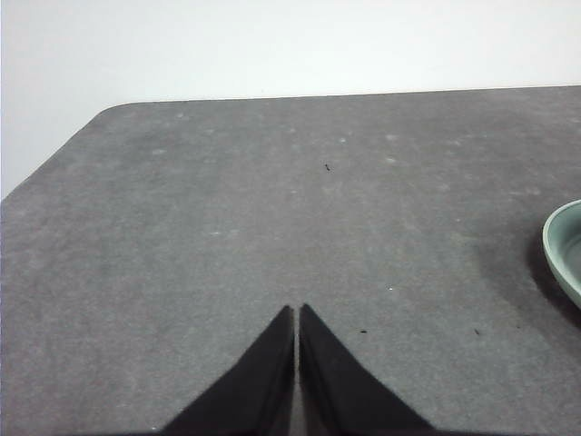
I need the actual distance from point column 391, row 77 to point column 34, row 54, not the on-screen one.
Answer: I get 22.3 inches.
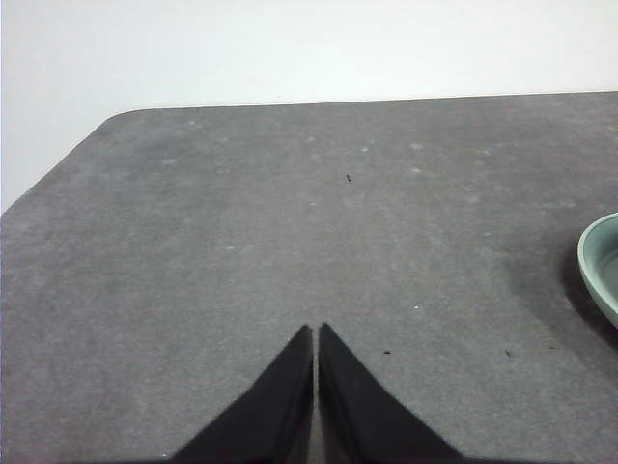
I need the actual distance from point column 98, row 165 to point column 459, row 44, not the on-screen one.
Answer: I get 21.0 inches.
